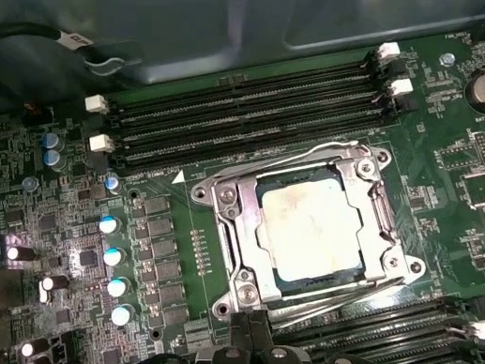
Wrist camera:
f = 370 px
(1) I'm checking: the cpu at x=311, y=229 further than 0.42 m from the camera? (yes/no)
Solution: No
(2) I'm wondering how far the cpu at x=311, y=229 is from the surface at x=7, y=276. Give it in m.
Solution: It's about 0.140 m.
(3) Quick one: depth of the surface at x=283, y=156? Give it in m.
Solution: Its depth is about 0.188 m.
(4) Measure how far the surface at x=199, y=142 and the surface at x=128, y=206 are from each other. Give it in m.
Solution: ~0.048 m
(5) Please tell me the depth of the surface at x=128, y=206 as seen from the camera. Give it in m.
Solution: About 0.181 m.
(6) How far is the surface at x=195, y=297 from where the picture was taken? Give it in m.
Solution: Roughly 0.173 m.
(7) Give me the direct distance from the surface at x=283, y=156 to the surface at x=136, y=314. Give it in m.
Solution: Around 0.104 m, point to point.
